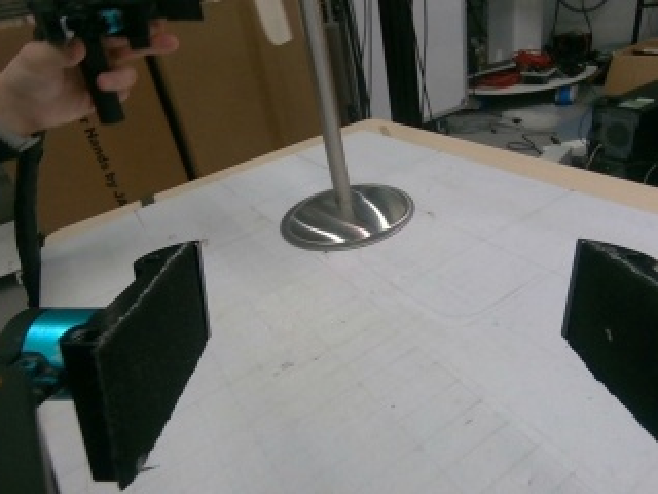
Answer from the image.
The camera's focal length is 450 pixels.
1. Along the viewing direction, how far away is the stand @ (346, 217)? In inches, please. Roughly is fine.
18 inches
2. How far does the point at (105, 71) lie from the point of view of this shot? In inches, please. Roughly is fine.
15 inches
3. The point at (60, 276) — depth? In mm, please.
490 millimetres
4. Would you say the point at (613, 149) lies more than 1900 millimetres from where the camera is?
no
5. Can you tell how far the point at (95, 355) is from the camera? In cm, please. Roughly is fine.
7 centimetres
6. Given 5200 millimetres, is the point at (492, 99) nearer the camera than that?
yes
